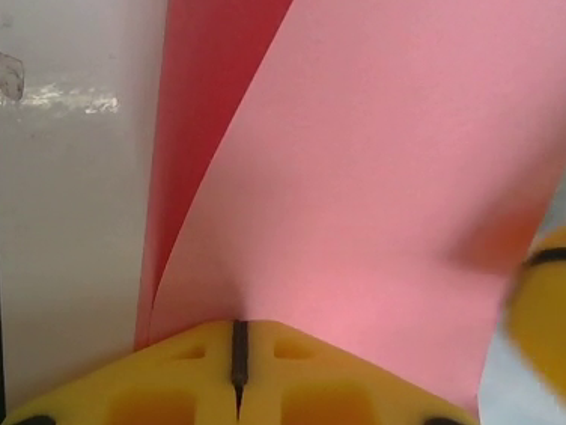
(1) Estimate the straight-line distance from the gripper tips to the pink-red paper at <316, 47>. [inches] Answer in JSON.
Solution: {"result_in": 2.0}
